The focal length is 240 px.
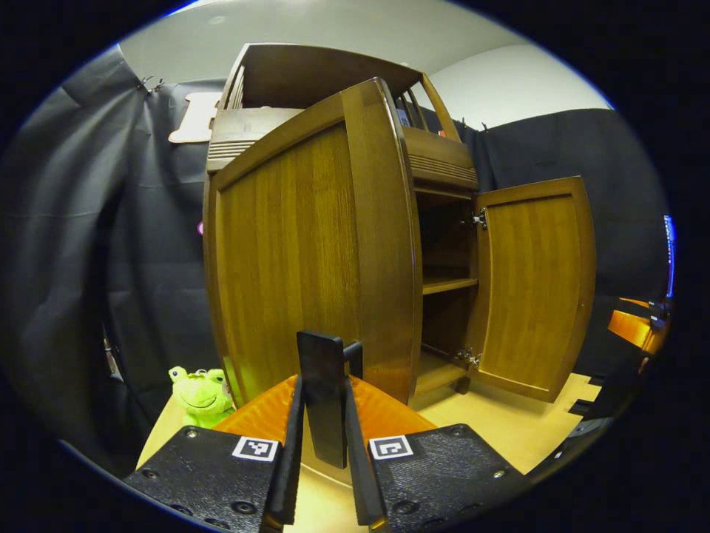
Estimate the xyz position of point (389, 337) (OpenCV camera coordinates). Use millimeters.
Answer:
(21, 47, 133)

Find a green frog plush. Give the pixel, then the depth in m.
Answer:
(201, 397), 0.312 m

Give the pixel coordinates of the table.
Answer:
[515,430]

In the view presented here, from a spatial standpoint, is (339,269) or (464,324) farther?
(464,324)

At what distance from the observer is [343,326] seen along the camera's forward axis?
0.155 m

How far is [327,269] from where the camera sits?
163mm

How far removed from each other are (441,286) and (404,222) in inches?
14.44

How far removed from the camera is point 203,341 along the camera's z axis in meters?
0.595

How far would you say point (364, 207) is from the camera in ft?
0.459

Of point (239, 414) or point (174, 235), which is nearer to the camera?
point (239, 414)

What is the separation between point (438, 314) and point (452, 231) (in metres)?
0.271

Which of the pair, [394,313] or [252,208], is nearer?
[394,313]

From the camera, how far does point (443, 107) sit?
50.9 cm

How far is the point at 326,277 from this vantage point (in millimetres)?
164

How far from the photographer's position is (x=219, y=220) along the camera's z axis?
26.6cm

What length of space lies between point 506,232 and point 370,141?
1.391 feet

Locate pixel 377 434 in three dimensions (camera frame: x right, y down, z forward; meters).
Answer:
(0.012, 0.073, 0.070)

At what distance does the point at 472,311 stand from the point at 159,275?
0.875 meters

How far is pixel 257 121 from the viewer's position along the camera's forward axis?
290mm
